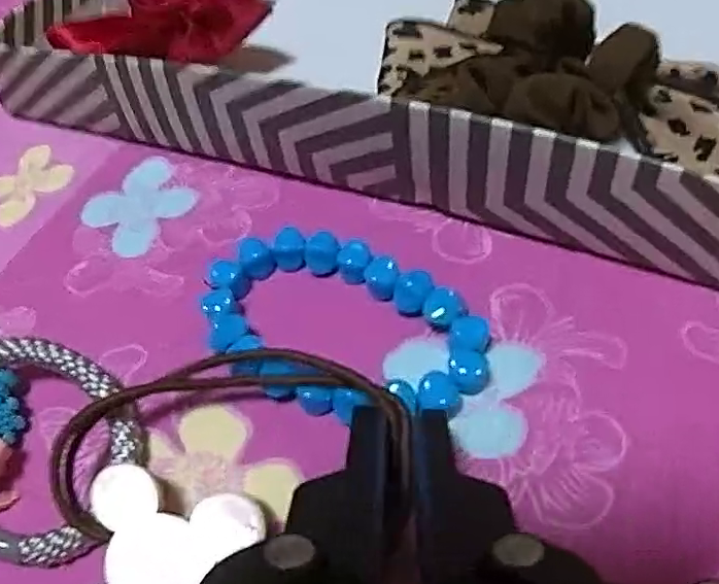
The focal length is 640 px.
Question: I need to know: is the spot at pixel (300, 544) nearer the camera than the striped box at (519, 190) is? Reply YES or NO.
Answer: YES

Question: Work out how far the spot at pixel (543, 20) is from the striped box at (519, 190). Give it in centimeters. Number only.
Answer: 5.4

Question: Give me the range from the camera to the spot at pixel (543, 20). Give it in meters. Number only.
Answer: 0.161

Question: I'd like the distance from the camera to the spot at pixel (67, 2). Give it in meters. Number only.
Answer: 0.237

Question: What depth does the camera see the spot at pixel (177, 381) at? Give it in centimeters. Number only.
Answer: 13.7

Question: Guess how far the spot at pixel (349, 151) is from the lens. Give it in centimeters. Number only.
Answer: 16.5

